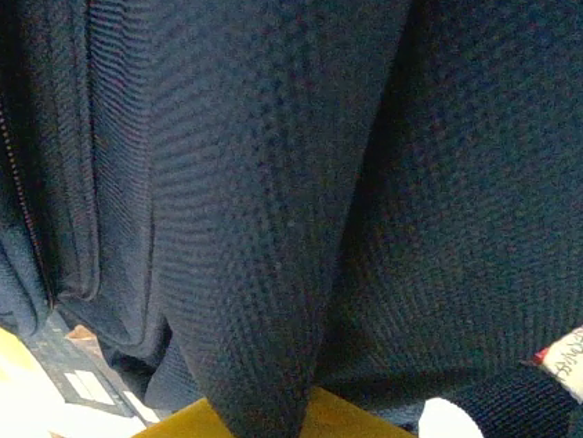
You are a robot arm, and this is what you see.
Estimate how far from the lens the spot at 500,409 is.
14 centimetres

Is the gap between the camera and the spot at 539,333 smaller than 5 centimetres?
No

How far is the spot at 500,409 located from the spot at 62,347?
33 centimetres

